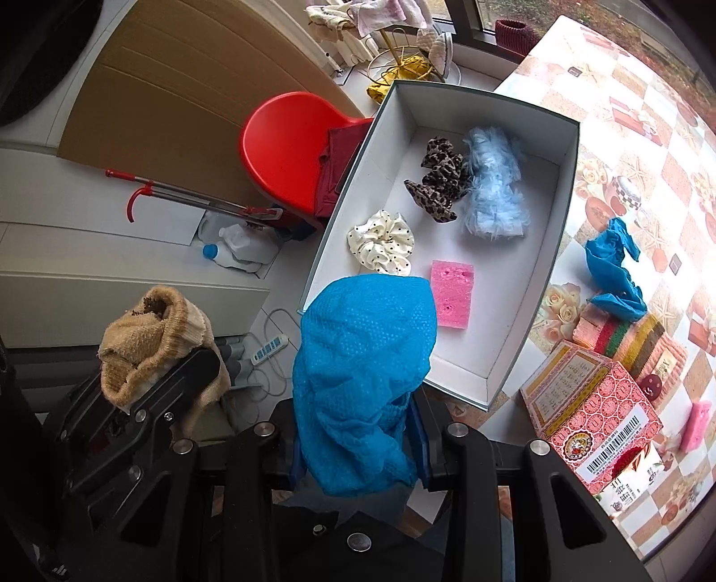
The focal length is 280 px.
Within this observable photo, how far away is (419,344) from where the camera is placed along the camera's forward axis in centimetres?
9.2

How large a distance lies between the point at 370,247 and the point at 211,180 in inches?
28.17

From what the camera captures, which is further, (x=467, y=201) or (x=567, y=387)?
(x=467, y=201)

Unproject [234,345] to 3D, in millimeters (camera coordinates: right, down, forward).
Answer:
(-588, 185, 1183)

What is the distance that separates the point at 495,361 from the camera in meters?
0.282

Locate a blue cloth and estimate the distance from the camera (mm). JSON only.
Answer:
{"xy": [362, 366], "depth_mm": 80}

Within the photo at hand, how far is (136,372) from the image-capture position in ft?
0.281

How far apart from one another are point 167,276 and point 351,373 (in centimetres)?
91.7

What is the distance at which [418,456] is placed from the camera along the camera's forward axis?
2.98 inches

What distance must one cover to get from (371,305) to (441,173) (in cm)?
22.7

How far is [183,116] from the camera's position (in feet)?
1.641

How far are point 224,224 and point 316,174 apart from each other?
56.9cm

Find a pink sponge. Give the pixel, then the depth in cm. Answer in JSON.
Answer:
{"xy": [452, 293], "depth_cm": 28.2}

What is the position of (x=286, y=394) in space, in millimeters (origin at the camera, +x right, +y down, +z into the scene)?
(-321, 382, 1121)

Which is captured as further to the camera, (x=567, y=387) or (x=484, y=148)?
(x=484, y=148)

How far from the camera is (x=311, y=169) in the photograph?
2.126ft

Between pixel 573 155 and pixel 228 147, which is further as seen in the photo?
pixel 228 147

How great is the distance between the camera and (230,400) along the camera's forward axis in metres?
1.272

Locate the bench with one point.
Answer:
[648,148]

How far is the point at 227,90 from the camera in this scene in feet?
1.711
